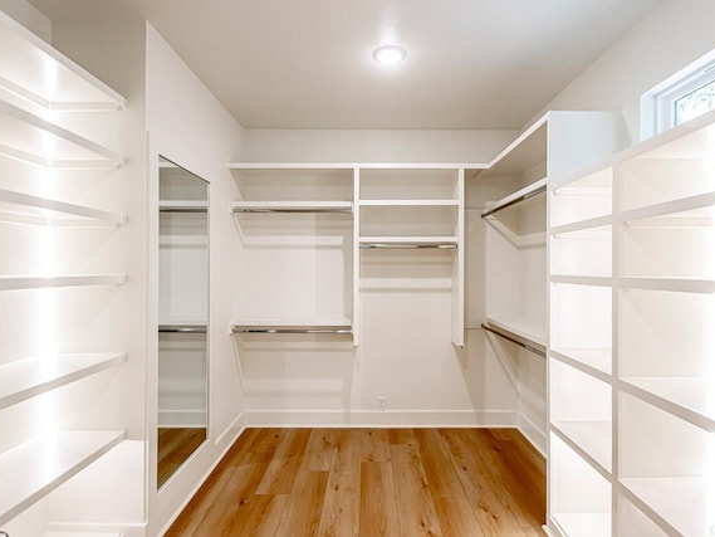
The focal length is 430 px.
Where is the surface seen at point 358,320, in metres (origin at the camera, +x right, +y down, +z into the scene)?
(0.01, 0.41, 3.44)

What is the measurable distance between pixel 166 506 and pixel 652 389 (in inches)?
92.9

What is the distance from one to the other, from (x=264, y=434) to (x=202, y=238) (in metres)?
1.75

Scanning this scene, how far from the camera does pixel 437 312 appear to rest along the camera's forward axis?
3718 mm

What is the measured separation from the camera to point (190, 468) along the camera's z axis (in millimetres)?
2632

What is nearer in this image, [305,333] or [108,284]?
[108,284]

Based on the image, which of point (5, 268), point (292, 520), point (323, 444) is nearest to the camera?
point (5, 268)

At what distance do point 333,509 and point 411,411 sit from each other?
1423mm

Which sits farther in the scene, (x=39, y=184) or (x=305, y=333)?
(x=305, y=333)

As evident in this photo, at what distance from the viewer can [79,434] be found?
210 cm

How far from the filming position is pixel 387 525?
2291 millimetres

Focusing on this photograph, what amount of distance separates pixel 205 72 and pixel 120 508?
8.01 ft

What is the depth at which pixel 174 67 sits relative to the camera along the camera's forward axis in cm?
243

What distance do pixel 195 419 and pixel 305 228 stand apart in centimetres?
173

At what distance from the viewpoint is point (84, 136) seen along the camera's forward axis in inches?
84.4

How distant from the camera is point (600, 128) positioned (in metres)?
2.21

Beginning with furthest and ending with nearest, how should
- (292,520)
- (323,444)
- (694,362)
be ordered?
(323,444)
(292,520)
(694,362)

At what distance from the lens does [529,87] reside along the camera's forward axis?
2.84m

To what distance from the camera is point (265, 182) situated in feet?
12.3

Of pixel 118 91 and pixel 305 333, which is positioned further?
pixel 305 333

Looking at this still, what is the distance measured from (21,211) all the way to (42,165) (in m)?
0.26

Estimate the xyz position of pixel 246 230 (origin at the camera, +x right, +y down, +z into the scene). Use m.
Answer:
(-0.95, -0.32, 3.75)

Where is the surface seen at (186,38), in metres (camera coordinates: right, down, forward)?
(-0.89, -1.21, 2.30)
